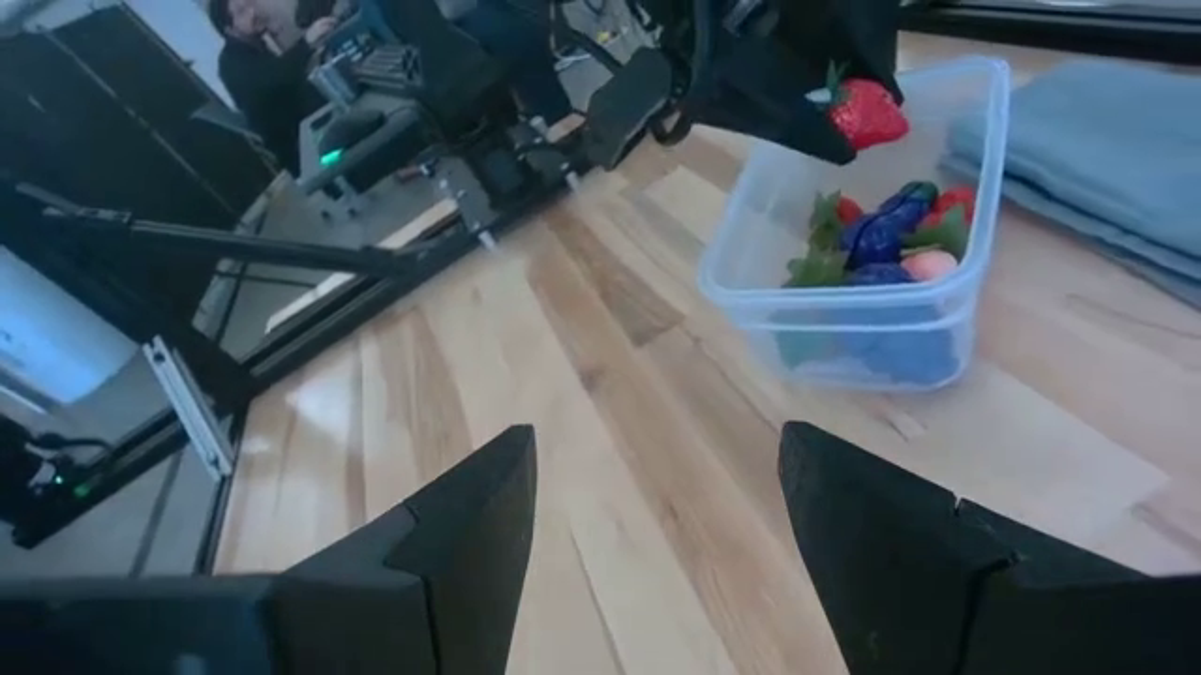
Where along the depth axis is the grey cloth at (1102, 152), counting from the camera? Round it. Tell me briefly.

Roughly 32 cm from the viewpoint.

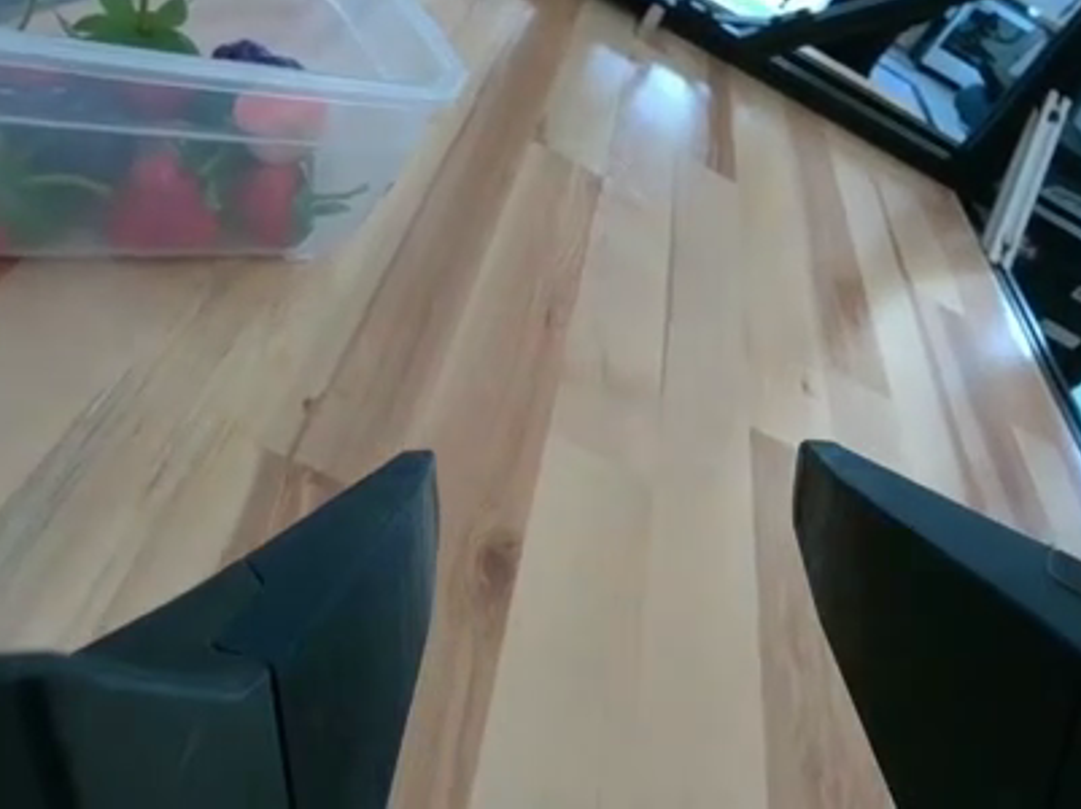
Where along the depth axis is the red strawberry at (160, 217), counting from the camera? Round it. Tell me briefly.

Roughly 26 cm from the viewpoint.

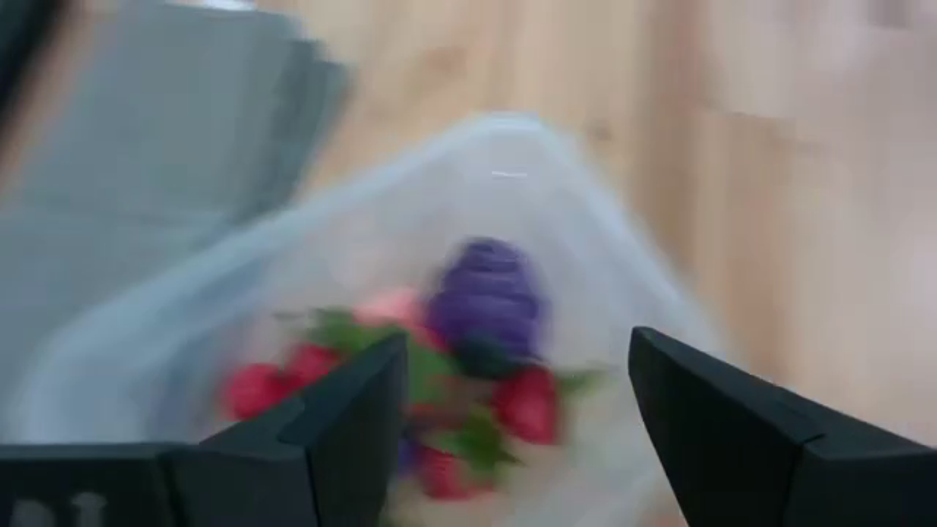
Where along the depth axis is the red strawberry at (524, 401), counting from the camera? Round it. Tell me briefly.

Roughly 18 cm from the viewpoint.

